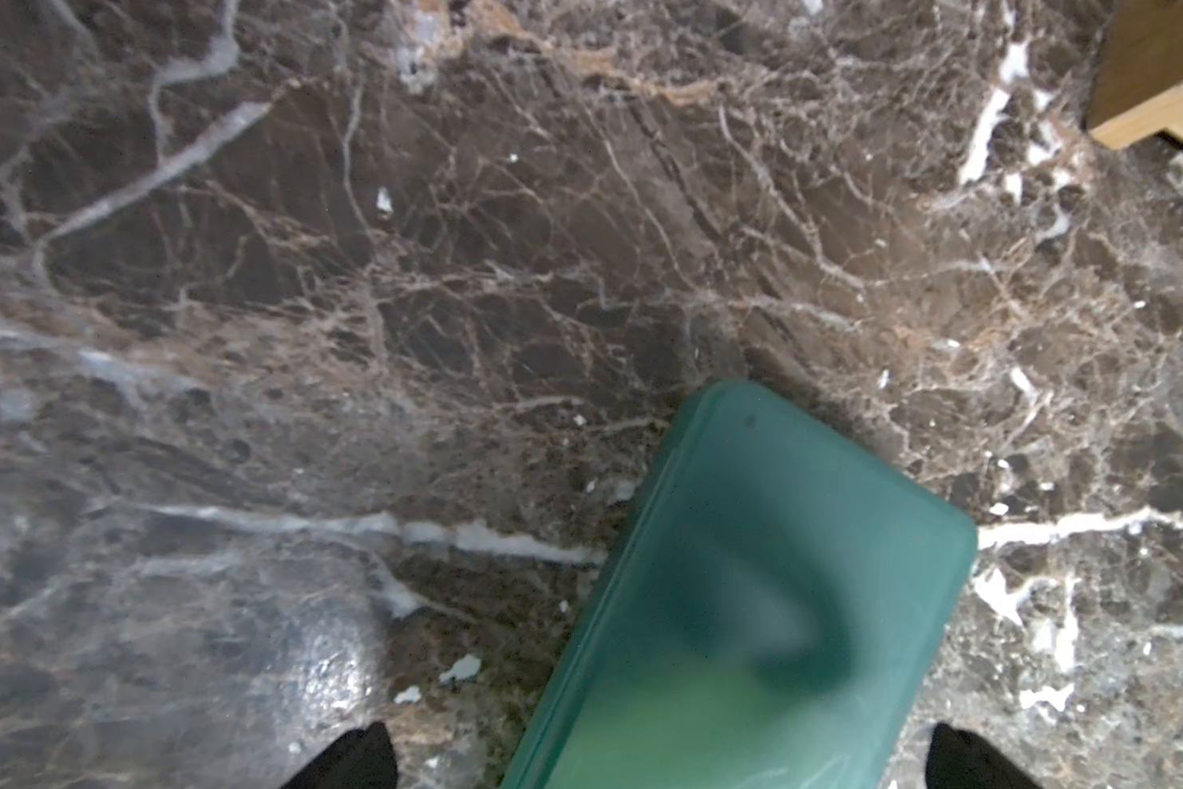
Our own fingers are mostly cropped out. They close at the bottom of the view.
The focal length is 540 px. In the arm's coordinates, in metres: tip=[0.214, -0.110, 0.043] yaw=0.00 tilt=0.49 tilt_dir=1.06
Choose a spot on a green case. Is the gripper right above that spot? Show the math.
Green case: pixel (702, 756)
Where the gripper would land: (663, 736)
Offset right in the picture ≈ 0.007 m
Offset up in the picture ≈ -0.005 m
Picture right, in the arm's axes = (cos(yaw), sin(yaw)) = (cos(0.00), sin(0.00)) = (1.000, 0.000)
Picture up, in the arm's axes = (-sin(yaw), cos(yaw)) = (0.000, 1.000)
Move = offset right * picture right + offset up * picture up = 0.007 * (1.000, 0.000) + (-0.005) * (0.000, 1.000) = (0.007, -0.005) m
Goal = tip + move = (0.214, -0.110) + (0.007, -0.005) = (0.221, -0.115) m
Length of the move = sqrt(0.007^2 + (-0.005)^2) = 0.009 m
Lined up (within 0.02 m)? 0.009 < 0.02, so yes
